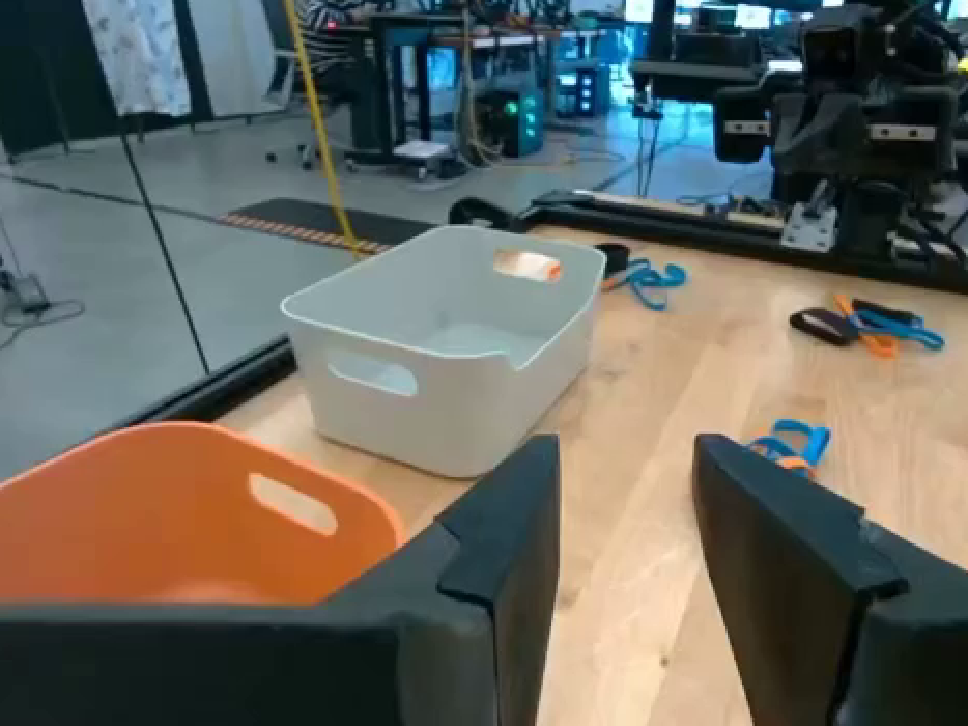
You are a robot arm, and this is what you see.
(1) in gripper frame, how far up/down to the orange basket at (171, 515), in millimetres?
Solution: down by 99
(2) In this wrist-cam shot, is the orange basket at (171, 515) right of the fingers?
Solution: no
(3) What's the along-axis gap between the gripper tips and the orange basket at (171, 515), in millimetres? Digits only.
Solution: 139
